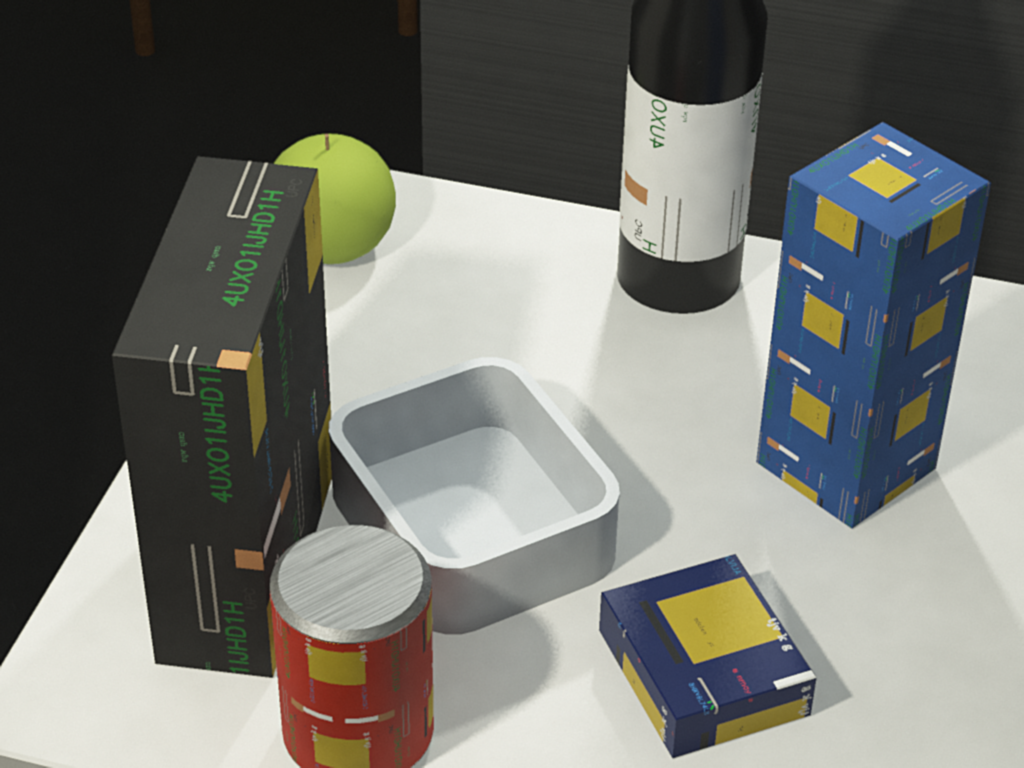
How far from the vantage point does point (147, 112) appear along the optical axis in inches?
121.89

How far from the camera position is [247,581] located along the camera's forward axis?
42.29 inches

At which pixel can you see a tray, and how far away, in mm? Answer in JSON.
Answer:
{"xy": [478, 489], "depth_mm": 1219}

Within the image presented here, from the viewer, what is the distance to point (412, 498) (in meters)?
1.213

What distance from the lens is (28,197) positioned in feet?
9.664

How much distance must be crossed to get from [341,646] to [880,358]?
31.8cm

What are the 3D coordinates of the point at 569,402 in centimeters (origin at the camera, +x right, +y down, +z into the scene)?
(3.3, 1.1, 127.8)

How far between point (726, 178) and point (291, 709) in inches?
16.60

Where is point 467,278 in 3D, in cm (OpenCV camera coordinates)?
(-2.7, -6.4, 136.2)

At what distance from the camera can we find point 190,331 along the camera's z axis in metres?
1.001

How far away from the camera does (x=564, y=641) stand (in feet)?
3.743

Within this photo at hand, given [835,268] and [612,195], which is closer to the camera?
[835,268]

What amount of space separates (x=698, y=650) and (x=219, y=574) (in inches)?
9.31

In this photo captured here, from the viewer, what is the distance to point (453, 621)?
1.137 meters

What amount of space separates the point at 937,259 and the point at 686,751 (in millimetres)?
273

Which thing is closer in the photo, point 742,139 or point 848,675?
point 848,675

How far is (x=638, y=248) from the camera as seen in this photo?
4.336 ft
